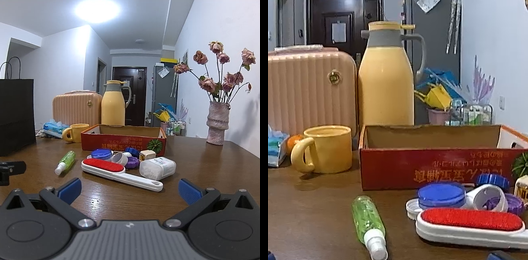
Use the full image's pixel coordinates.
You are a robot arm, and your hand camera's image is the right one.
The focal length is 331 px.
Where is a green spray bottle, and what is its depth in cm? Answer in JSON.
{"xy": [368, 223], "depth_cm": 37.6}
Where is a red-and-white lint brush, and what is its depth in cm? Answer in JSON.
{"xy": [494, 229], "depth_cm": 35.5}
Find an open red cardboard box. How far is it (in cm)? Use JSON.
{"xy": [451, 161], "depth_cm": 53.0}
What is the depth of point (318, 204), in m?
0.494
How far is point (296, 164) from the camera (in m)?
0.589
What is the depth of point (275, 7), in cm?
325.3
